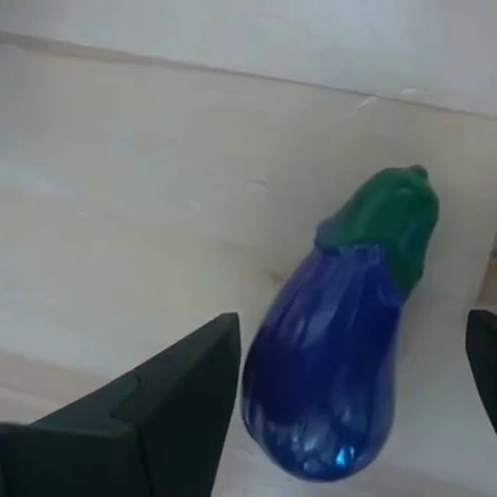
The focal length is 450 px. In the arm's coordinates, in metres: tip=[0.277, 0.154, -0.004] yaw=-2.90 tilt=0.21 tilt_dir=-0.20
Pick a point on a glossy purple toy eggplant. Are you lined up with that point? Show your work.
Glossy purple toy eggplant: at (318, 372)
Where the gripper would land: (355, 328)
Offset right in the picture ≈ -0.006 m
Offset up in the picture ≈ -0.002 m
Picture right, in the arm's axes = (cos(yaw), sin(yaw)) = (cos(-2.90), sin(-2.90)) = (-0.971, -0.239)
Picture up, in the arm's axes = (-sin(yaw), cos(yaw)) = (0.239, -0.971)
Move = offset right · picture right + offset up · picture up = -0.006 · (-0.971, -0.239) + (-0.002) · (0.239, -0.971) = (0.005, 0.003) m
Target = tip + move = (0.277, 0.154) + (0.005, 0.003) = (0.282, 0.157) m
Distance to move = √(0.005² + 0.003²) = 0.006 m
Lined up (within 0.02 m)? 0.006 < 0.02, so yes
